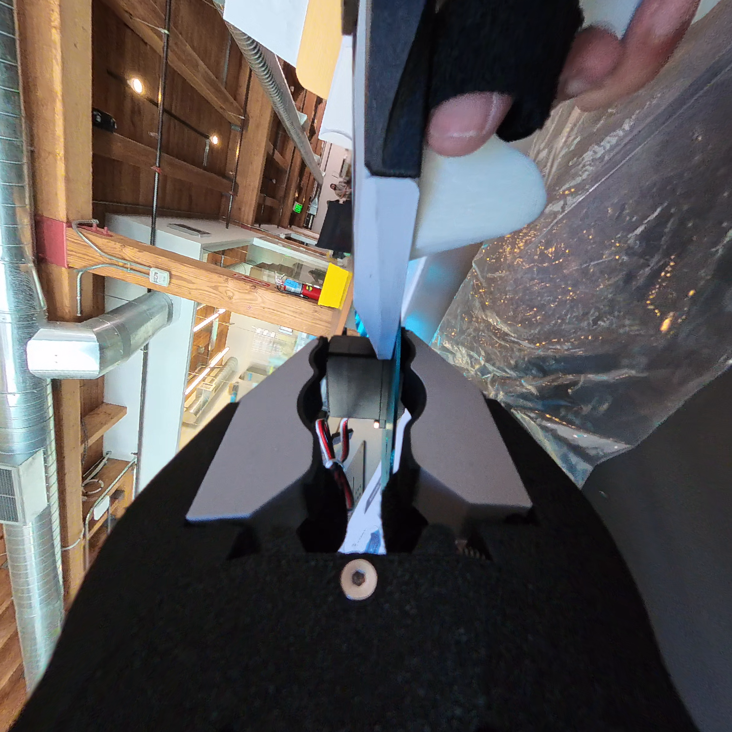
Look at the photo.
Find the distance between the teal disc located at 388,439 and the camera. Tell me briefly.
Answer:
13 cm from the camera.
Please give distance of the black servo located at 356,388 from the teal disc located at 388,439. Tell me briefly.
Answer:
I get 3 cm.
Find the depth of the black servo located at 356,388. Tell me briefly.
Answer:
Its depth is about 15 cm.
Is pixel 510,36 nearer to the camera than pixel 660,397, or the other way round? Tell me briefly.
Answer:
Pixel 510,36 is nearer the lens.
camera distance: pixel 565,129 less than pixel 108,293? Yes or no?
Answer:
yes
